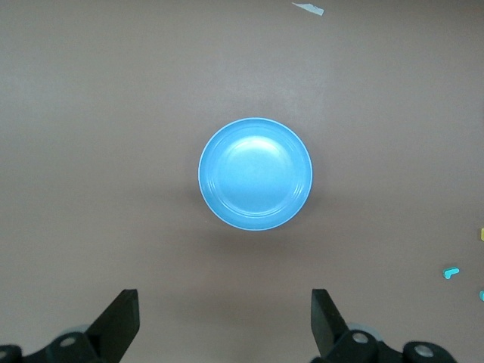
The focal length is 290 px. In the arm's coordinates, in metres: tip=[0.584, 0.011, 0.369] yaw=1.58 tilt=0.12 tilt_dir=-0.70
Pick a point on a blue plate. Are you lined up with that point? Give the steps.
Blue plate: pixel (254, 168)
Spot straight below the gripper: (255, 181)
Error right in the image ≈ -0.002 m
Error up in the image ≈ 0.024 m
Image right, in the arm's axes = (cos(yaw), sin(yaw)) = (cos(1.58), sin(1.58)) = (-0.009, 1.000)
Image up, in the arm's axes = (-sin(yaw), cos(yaw)) = (-1.000, -0.009)
Move = error right * image right + error up * image up = -0.002 * (-0.009, 1.000) + 0.024 * (-1.000, -0.009) = (-0.024, -0.002) m
Target = tip + move = (0.584, 0.011) + (-0.024, -0.002) = (0.560, 0.009) m
Length of the move = sqrt((-0.024)^2 + (-0.002)^2) = 0.024 m
Lined up (within 0.02 m)? 0.024 >= 0.02, so no
